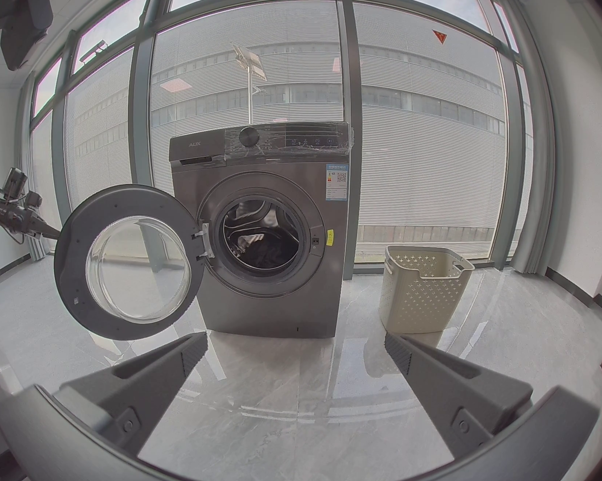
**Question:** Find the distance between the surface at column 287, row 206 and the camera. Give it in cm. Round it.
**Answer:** 58 centimeters

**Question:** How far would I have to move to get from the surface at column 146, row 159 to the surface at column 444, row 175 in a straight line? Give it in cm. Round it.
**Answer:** 211 centimeters

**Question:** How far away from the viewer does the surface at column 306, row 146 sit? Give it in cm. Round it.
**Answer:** 51 centimeters

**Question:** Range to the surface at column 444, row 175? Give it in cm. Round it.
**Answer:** 107 centimeters

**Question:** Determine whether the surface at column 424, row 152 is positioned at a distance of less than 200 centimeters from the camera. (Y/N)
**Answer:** Y

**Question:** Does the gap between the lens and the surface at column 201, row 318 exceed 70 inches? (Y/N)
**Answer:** N

